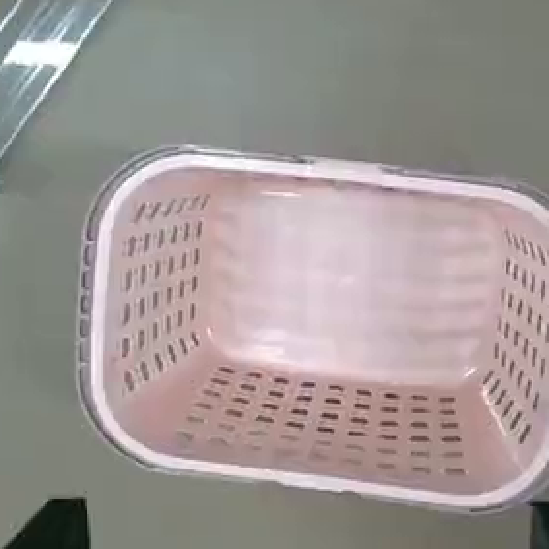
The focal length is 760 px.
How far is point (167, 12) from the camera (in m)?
0.588
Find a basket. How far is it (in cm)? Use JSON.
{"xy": [371, 330], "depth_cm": 61.3}
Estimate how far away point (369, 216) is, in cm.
59.6
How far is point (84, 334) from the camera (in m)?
0.456
